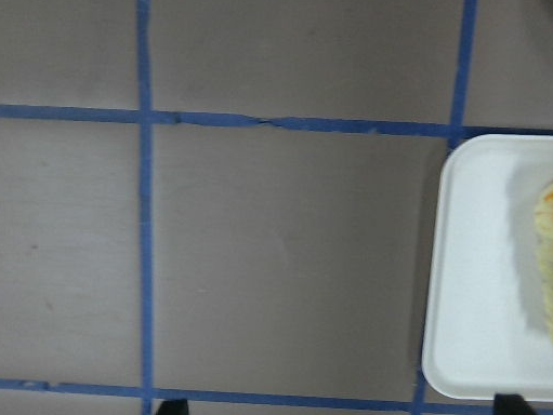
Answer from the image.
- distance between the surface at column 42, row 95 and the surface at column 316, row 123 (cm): 21.1
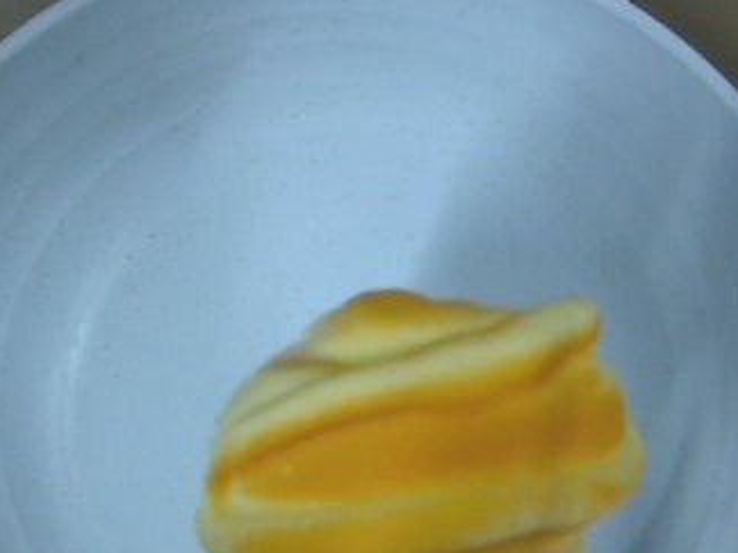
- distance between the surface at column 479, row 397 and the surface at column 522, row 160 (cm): 10.1
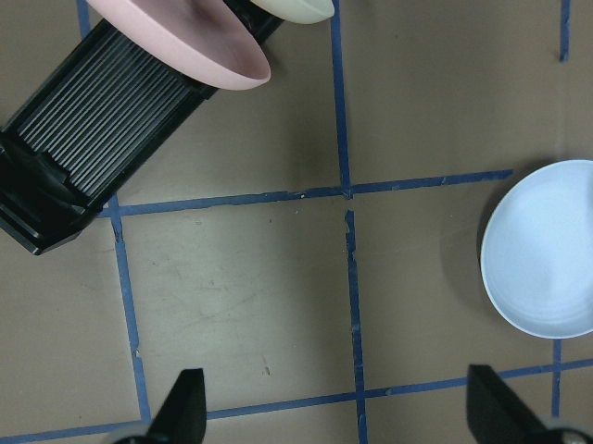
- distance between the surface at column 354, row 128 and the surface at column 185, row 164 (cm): 17.8
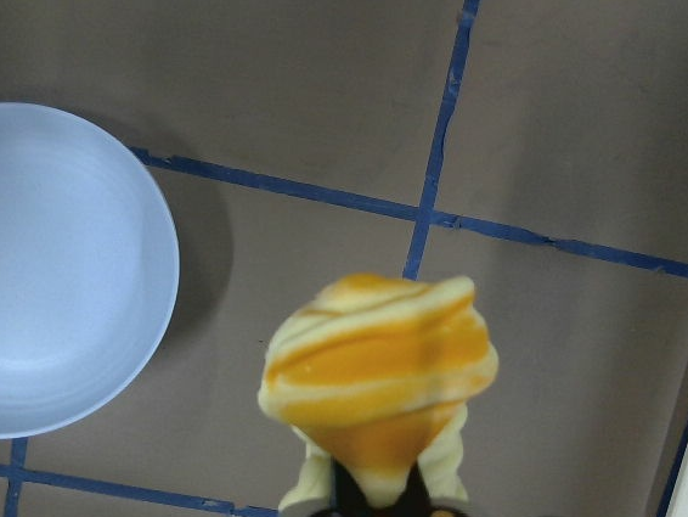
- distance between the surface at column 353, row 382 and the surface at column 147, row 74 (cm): 31.2
